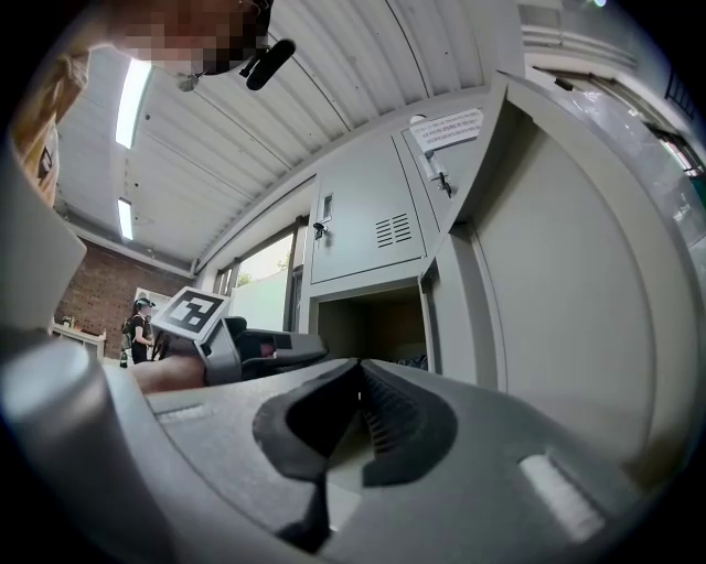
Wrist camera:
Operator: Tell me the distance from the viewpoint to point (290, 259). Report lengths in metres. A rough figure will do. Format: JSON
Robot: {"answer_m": 1.64}
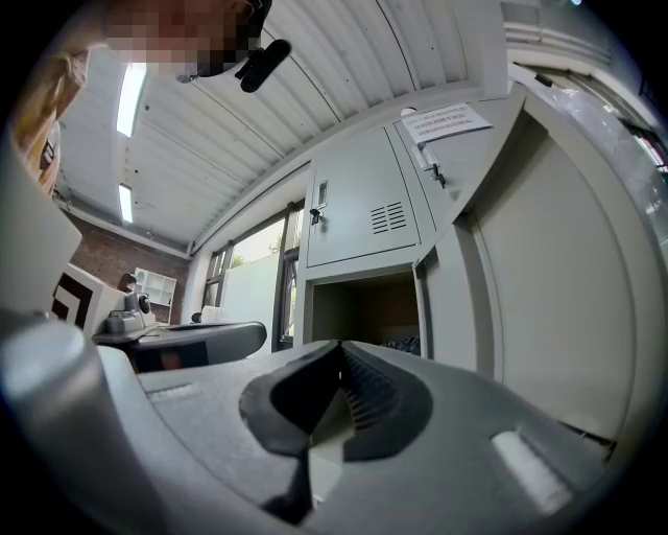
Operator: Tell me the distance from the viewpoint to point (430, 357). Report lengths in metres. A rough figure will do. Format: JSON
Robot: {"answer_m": 0.20}
